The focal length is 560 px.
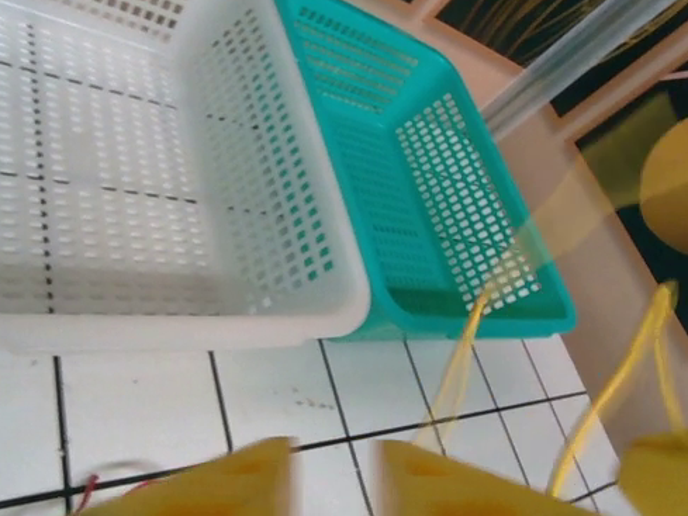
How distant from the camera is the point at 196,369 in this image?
365 mm

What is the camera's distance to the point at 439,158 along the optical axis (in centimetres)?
63.0

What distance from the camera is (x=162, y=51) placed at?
48.6 cm

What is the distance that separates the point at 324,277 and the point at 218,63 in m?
0.228

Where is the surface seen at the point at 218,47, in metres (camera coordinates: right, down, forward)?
(-0.107, -0.180, 0.472)

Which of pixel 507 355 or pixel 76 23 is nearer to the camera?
pixel 76 23

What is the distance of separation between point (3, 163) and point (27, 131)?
0.114 ft

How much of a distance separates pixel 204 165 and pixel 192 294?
0.120 meters

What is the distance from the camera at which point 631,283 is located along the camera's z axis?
72.5 cm

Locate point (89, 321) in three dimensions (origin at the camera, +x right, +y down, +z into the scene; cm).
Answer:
(-10.6, 2.6, 22.7)

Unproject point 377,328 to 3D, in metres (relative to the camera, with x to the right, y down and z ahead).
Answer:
(0.023, 0.048, 0.384)

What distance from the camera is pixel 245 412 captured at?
0.371 meters

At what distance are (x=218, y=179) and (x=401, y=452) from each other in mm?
384

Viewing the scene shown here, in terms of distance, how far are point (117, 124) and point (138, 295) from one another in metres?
0.148

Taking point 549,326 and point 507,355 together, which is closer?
point 549,326

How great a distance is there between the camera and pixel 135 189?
0.402 metres

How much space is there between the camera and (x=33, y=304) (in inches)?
12.31

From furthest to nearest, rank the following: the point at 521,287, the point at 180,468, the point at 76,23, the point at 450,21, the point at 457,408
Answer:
1. the point at 450,21
2. the point at 521,287
3. the point at 457,408
4. the point at 76,23
5. the point at 180,468

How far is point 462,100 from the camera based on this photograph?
2.053 feet

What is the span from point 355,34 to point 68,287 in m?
0.386

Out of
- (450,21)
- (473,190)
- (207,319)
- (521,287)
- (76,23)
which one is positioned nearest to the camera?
(207,319)

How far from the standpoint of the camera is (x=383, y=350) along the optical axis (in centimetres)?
48.8

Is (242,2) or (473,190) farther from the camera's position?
(473,190)
